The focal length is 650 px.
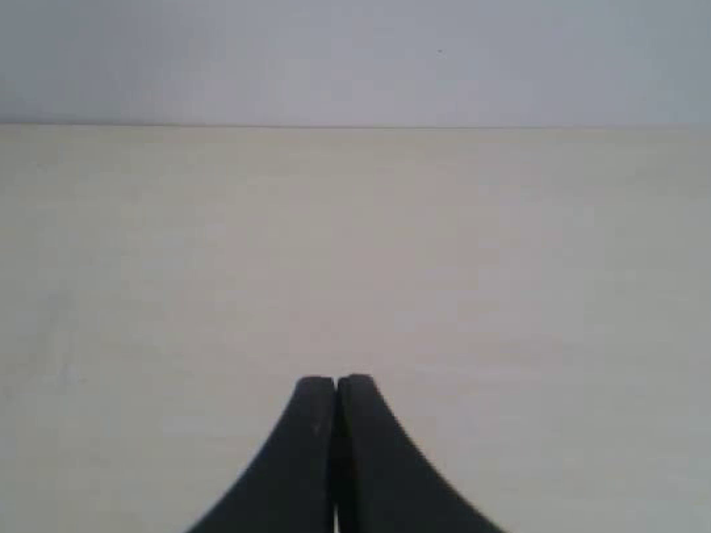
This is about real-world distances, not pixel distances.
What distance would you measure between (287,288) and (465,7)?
335 mm

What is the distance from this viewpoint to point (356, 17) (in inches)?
23.78

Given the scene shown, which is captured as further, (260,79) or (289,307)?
(260,79)

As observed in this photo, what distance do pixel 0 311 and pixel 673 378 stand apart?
415mm

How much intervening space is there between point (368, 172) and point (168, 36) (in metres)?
0.235

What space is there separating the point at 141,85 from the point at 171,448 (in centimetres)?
42.9

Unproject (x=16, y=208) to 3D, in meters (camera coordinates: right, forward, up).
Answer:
(-0.275, 0.518, 0.047)

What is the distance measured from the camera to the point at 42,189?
1.781 feet

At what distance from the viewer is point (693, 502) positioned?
0.322 m

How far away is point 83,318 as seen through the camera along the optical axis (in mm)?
412

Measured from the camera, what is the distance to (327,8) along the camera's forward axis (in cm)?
59.8

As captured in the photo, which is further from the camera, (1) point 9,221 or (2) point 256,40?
(2) point 256,40

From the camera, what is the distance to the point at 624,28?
618 mm

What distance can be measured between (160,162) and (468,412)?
0.379 metres

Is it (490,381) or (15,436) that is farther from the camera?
(490,381)

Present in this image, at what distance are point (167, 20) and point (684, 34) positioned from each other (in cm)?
48.8

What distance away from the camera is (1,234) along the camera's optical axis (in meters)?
0.486

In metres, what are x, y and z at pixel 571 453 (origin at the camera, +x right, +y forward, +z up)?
(0.110, 0.343, -0.096)

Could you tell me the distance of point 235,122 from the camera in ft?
2.190

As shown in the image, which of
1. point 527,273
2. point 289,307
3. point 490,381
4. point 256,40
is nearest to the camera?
point 490,381

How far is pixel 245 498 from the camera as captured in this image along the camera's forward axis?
0.078 meters

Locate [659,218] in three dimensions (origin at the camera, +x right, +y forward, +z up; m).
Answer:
(0.245, 0.537, 0.039)

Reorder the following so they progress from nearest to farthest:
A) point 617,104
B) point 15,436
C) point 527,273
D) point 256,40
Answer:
1. point 15,436
2. point 527,273
3. point 256,40
4. point 617,104
